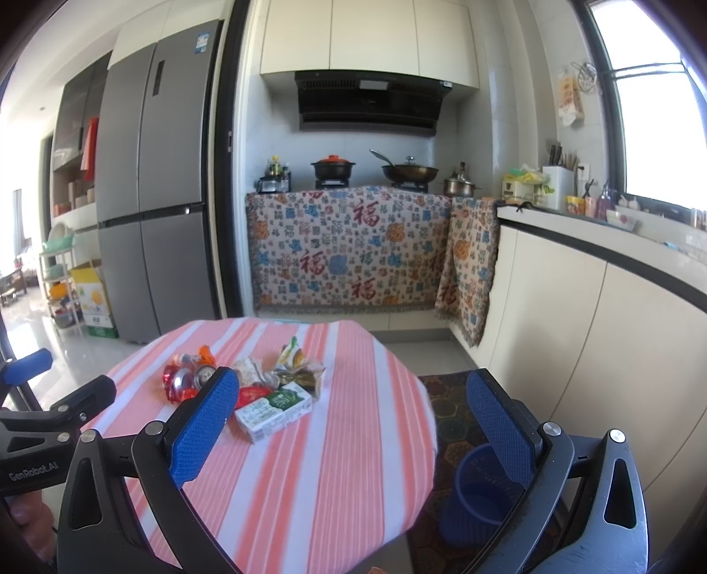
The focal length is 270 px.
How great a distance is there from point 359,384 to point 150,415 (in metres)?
0.40

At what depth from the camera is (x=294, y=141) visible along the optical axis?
159.4 cm

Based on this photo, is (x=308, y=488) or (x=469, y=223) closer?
(x=308, y=488)

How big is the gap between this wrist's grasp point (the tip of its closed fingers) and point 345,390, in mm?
367

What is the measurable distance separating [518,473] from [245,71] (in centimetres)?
145.6

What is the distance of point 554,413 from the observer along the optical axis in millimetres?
556

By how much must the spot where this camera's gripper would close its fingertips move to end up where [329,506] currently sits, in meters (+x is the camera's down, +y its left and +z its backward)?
(0.225, 0.028, -0.125)

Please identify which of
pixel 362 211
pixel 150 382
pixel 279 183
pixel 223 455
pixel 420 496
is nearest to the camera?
pixel 420 496

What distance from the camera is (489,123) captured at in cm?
116.1

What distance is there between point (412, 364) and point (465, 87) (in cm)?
163.6

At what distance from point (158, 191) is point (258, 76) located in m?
0.82

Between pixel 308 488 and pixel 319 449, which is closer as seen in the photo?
pixel 308 488

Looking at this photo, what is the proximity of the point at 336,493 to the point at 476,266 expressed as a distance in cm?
101.0

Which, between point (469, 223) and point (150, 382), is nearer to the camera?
point (150, 382)

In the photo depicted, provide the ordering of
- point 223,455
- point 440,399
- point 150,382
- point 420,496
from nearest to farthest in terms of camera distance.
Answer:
point 420,496
point 223,455
point 150,382
point 440,399

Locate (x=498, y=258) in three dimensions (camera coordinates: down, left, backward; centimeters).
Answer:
(-12.2, -56.9, -94.3)

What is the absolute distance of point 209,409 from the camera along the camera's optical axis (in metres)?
0.09

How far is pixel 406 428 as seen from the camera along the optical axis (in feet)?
1.24

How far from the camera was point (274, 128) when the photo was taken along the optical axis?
1551 millimetres

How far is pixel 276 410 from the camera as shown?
0.37 meters

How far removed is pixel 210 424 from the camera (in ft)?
0.28

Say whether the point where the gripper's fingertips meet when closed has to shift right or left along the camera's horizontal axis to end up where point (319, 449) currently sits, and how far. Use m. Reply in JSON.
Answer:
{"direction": "left", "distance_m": 0.047}

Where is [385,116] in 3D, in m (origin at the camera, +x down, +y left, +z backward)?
(-1.097, -0.216, -1.464)

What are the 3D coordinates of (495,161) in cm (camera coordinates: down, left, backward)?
(-69.9, -78.4, -121.4)

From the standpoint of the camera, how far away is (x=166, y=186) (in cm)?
106.2

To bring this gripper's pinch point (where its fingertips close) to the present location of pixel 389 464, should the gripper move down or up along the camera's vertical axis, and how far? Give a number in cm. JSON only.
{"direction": "down", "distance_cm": 20.1}

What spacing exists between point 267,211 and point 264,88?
844 mm
